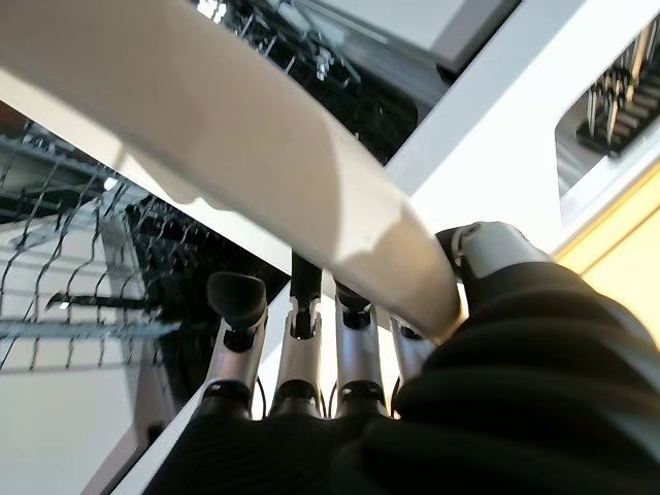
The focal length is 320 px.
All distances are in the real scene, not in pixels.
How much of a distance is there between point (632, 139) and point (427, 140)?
0.480 m

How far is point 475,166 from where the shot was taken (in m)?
0.281

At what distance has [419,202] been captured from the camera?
0.283 m

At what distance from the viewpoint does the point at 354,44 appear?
408mm

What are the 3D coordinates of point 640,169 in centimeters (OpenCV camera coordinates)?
(62.4, -16.6, 62.7)

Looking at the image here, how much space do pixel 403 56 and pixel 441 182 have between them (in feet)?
0.564

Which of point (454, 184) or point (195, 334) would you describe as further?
point (195, 334)

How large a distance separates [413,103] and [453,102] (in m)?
0.072

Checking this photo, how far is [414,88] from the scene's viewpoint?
1.168 feet

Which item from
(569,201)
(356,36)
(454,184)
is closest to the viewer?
(454,184)

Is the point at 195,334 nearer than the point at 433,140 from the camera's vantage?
No

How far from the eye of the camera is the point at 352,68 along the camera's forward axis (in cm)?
41.9

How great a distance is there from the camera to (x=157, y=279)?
0.555 metres

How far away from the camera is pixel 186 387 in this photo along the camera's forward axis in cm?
47.1

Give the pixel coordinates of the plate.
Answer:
(207,134)

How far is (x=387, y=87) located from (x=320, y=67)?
109 millimetres

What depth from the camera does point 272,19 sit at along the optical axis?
375mm

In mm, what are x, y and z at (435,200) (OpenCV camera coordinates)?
(97, -47, 286)
